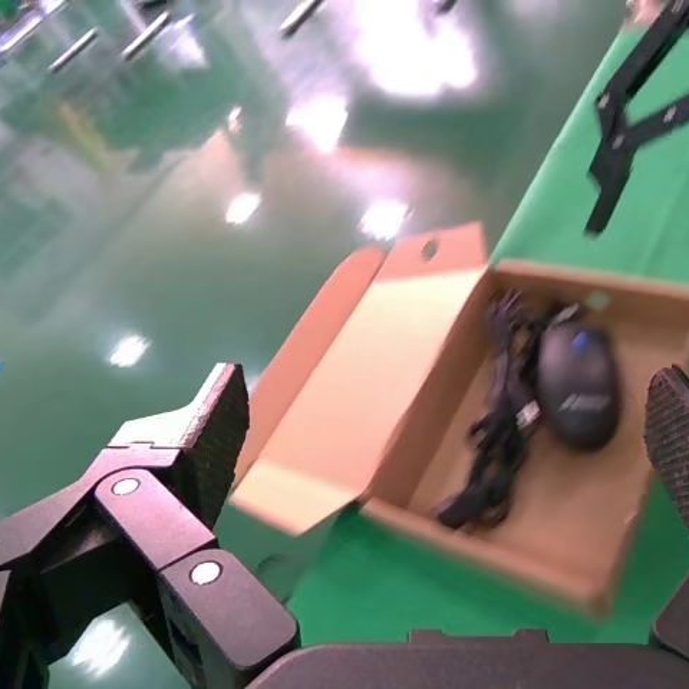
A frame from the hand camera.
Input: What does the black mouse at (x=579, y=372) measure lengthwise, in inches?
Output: about 3.7in
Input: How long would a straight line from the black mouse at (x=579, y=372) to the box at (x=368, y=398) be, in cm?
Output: about 20.8cm
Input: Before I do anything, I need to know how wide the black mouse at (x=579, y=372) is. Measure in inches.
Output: about 2.3in
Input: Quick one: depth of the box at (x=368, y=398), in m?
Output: about 0.577m
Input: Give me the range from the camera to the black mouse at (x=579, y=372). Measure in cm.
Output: about 44.7cm
